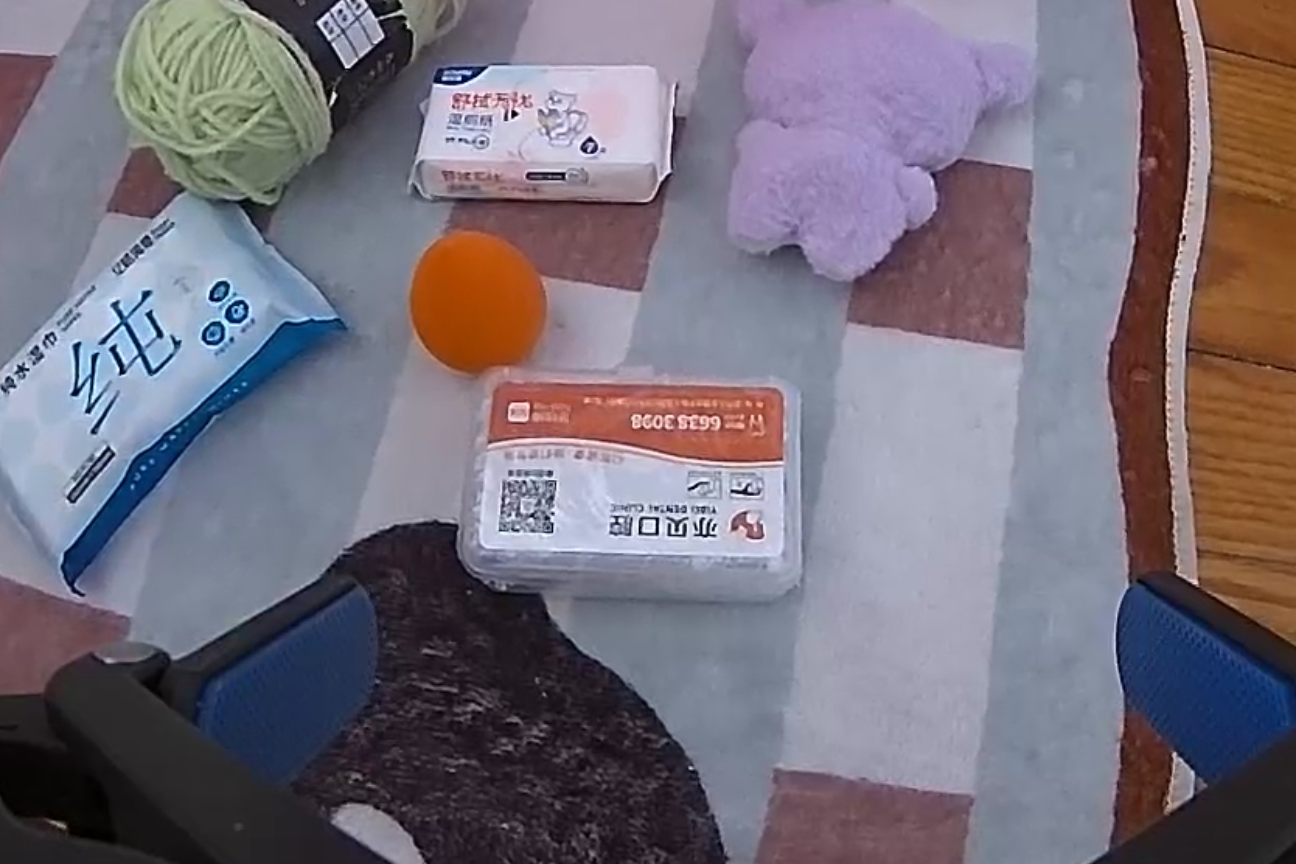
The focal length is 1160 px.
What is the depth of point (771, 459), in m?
0.302
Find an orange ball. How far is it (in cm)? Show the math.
Location: (477, 300)
Endpoints: (409, 303), (547, 303)
Size in pixels = 547 - 409 = 138 px
Real size ≈ 4.0 cm
Depth = focal length · real size / size in pixels = 1160 · 4.0 / 138 = 33.6 cm
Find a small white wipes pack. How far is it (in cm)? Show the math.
Location: (541, 134)
Endpoints: (419, 129), (673, 135)
Size in pixels = √((673 - 419)² + (135 - 129)²) = 254 px
Real size ≈ 8.3 cm
Depth = focal length · real size / size in pixels = 1160 · 8.3 / 254 = 37.9 cm
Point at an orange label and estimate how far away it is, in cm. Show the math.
Location: (641, 480)
Endpoints: (466, 479), (798, 495)
Size in pixels = √((798 - 466)² + (495 - 479)²) = 332 px
Real size ≈ 8.8 cm
Depth = focal length · real size / size in pixels = 1160 · 8.8 / 332 = 30.7 cm
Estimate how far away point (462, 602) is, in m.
0.313
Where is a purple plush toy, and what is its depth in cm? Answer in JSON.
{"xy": [850, 134], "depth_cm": 34.6}
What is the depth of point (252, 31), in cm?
32.2
